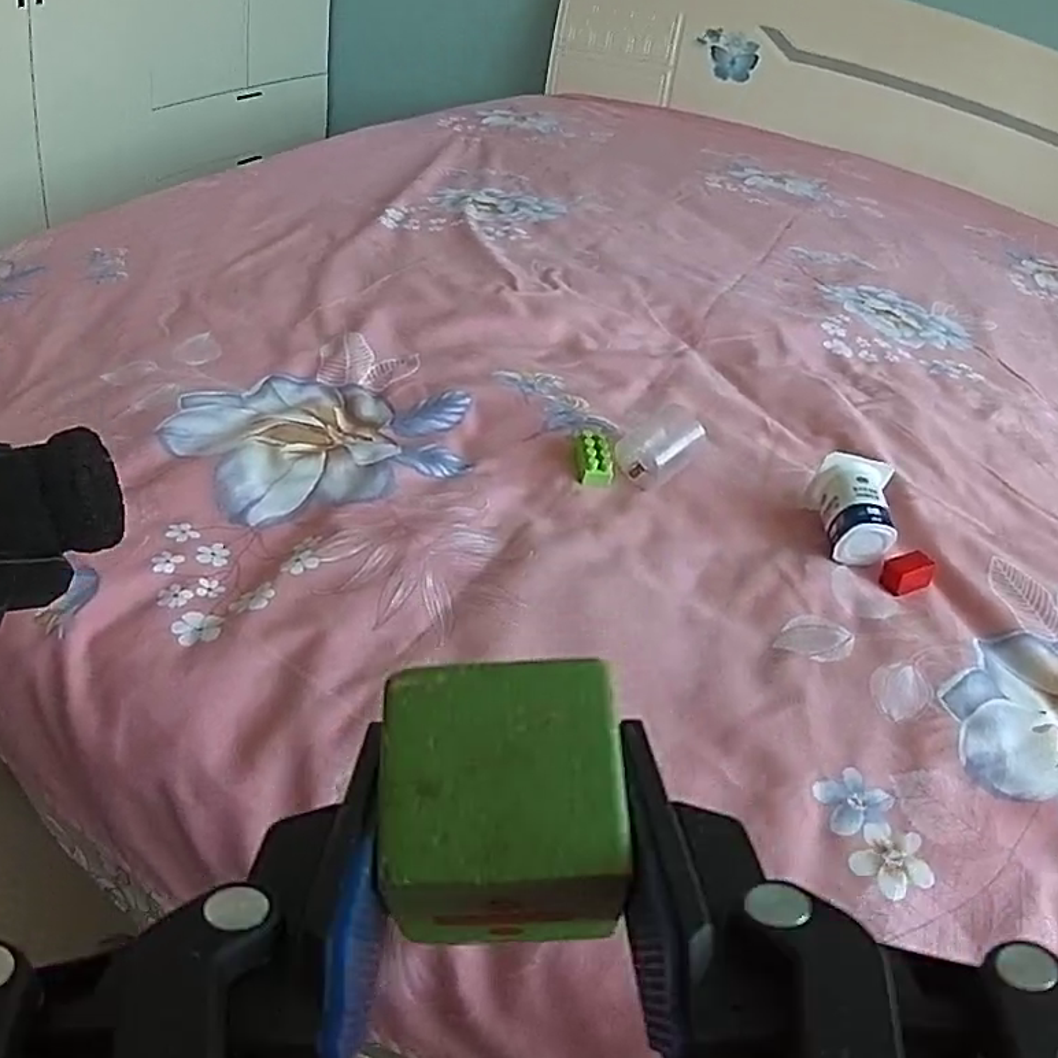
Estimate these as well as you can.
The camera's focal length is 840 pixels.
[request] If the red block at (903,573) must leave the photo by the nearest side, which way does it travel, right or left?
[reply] Right.
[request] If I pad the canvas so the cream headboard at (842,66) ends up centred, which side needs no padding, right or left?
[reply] Left.
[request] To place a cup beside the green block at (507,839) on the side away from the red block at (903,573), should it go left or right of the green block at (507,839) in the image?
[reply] Left.
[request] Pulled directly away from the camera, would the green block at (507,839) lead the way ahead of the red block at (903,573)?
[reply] No.
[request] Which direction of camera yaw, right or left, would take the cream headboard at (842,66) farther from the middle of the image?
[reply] Left.
